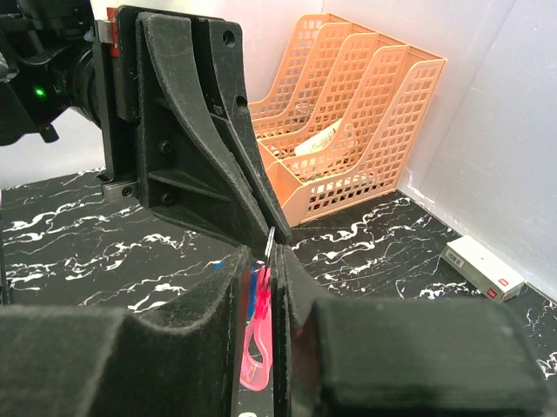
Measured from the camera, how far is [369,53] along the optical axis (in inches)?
26.53

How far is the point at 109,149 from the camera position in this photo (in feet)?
0.589

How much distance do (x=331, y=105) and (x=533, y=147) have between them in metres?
0.363

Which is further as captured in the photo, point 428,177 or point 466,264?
point 428,177

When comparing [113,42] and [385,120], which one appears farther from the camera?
[385,120]

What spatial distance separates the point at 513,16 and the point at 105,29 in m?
0.602

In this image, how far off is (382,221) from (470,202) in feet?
0.553

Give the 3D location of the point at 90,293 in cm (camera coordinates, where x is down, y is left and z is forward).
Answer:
(11.4, 26.3, 47.5)

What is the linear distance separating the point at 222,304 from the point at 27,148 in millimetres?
734

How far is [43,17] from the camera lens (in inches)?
7.47

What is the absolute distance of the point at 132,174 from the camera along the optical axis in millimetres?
192

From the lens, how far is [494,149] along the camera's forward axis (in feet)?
1.913

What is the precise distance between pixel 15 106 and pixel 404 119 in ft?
1.821

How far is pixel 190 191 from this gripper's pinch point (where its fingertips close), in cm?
6.2

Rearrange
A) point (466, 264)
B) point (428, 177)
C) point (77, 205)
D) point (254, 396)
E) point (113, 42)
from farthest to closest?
point (428, 177) > point (77, 205) > point (466, 264) > point (254, 396) > point (113, 42)

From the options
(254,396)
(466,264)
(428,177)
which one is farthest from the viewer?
(428,177)

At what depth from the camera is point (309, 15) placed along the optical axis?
727mm

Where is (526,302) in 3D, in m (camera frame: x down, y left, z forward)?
(0.144, -0.389, 0.534)

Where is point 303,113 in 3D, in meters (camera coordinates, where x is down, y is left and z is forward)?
(-0.226, -0.055, 0.785)

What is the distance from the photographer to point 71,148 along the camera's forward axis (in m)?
0.675

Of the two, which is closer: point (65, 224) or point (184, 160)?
point (184, 160)

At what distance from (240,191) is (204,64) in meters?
0.068

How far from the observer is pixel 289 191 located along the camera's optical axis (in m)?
0.610

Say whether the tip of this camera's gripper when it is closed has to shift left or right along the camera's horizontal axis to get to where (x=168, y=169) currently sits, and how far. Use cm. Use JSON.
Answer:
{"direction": "left", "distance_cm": 5.2}

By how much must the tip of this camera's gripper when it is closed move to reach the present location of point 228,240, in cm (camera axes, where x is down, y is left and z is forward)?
(-0.2, 1.8, 2.6)

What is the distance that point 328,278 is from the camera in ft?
1.752

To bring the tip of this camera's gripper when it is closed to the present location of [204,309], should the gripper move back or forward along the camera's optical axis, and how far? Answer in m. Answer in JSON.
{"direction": "back", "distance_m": 0.072}
